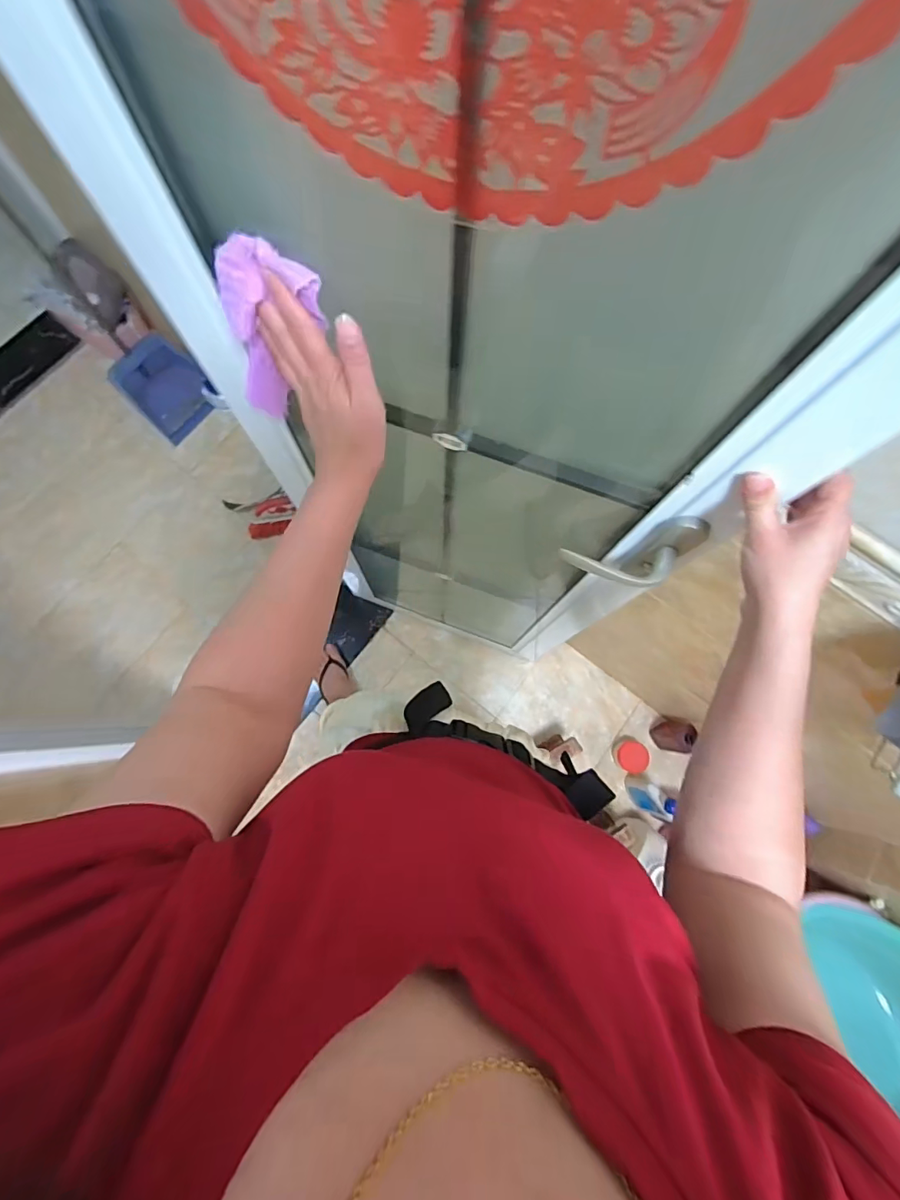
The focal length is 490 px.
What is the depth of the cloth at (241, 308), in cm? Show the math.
Edge pixels: (231, 234), (284, 417)
Physical size ~ 15.3 cm
Size in the image = sqrt((284 - 231)**2 + (417 - 234)**2) = 191 px
Distance = focal length * physical size / size in the image = 490 * 15.3 / 191 = 39.3 cm
